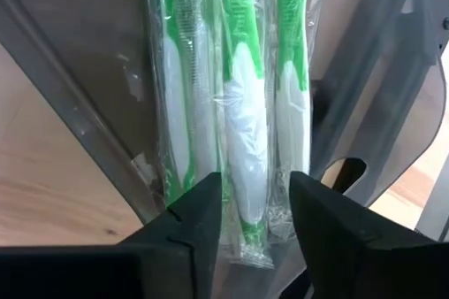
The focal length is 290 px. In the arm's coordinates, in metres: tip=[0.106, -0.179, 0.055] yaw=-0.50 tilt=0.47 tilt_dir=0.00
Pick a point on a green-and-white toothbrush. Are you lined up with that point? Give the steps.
Green-and-white toothbrush: pixel (243, 132)
Going straight down, the gripper lands at: (262, 186)
Error right in the picture ≈ -0.012 m
Error up in the picture ≈ 0.022 m
Picture right, in the arm's axes = (cos(yaw), sin(yaw)) = (cos(-0.50), sin(-0.50)) = (0.878, -0.479)
Picture up, in the arm's axes = (-sin(yaw), cos(yaw)) = (0.479, 0.878)
Move = error right × picture right + error up × picture up = -0.012 × (0.878, -0.479) + 0.022 × (0.479, 0.878) = (0.000, 0.025) m
Goal = tip + move = (0.106, -0.179) + (0.000, 0.025) = (0.106, -0.154) m
Length of the move = √(0.000² + 0.025²) = 0.025 m
Lined up (within 0.02 m)? 0.025 ≥ 0.02, so no
